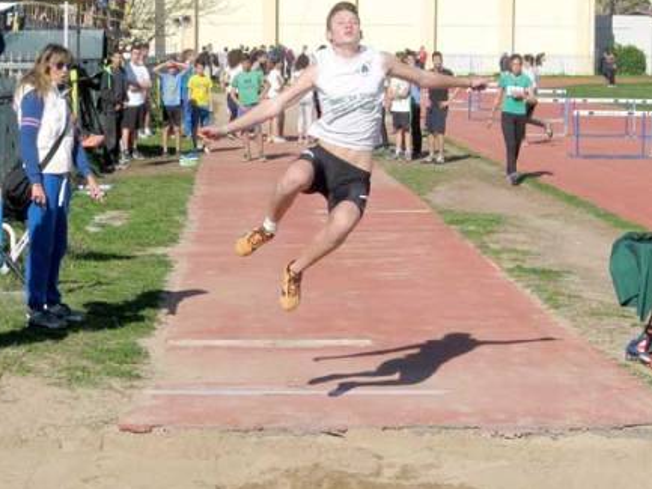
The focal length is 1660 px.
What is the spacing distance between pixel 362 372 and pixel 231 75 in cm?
2096

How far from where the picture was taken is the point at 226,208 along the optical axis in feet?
70.9

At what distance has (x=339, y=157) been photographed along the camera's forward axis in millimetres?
9573

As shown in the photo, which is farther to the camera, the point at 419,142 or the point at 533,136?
the point at 533,136

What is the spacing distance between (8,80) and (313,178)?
47.6 ft

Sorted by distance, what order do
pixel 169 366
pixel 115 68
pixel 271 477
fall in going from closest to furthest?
pixel 271 477 → pixel 169 366 → pixel 115 68

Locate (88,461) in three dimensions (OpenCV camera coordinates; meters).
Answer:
(-1.21, 1.10, 8.49)

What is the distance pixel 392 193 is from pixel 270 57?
14932 millimetres

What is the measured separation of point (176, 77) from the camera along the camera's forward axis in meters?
30.1

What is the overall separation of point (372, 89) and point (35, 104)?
2.93m

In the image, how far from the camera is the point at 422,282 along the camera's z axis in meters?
14.7

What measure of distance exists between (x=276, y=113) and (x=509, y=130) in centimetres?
1637

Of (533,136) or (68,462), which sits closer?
(68,462)

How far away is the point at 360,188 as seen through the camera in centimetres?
959

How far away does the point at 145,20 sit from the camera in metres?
62.1

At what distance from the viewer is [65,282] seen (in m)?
14.2

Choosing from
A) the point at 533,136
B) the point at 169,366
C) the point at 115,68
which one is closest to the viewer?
the point at 169,366

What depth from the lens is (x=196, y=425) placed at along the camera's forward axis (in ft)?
29.7

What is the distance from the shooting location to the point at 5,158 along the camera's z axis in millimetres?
21438

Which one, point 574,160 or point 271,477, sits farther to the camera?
point 574,160

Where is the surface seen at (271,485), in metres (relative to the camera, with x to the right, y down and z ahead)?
(-0.26, 1.16, 8.01)

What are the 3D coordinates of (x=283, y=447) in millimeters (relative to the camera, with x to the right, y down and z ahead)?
(-220, 1062, 8694)

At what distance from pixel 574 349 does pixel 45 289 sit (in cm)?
371
